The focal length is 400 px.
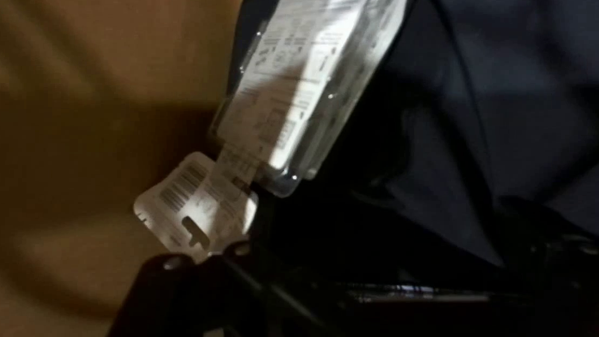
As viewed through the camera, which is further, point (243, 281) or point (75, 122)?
point (75, 122)

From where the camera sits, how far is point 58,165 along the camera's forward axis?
0.19 metres

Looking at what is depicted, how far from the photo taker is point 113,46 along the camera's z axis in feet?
0.66

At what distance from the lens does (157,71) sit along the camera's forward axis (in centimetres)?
22.4

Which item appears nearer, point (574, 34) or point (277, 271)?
point (277, 271)

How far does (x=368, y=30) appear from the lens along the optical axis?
0.571ft

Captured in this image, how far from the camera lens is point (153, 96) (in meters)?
0.23

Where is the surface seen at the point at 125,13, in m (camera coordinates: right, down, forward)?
(-0.088, -0.078, 0.204)

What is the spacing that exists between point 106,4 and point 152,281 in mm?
154

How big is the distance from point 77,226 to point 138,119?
0.06 metres

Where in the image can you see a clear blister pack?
[284, 88]

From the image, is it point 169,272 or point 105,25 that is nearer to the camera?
point 169,272

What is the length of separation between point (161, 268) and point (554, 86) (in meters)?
0.16

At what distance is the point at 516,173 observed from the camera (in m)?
0.17

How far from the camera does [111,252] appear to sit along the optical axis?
213mm

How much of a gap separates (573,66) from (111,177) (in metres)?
0.22

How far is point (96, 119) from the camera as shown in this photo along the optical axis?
19.9 centimetres

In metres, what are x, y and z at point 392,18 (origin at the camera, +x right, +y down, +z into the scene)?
(0.042, -0.067, 0.176)
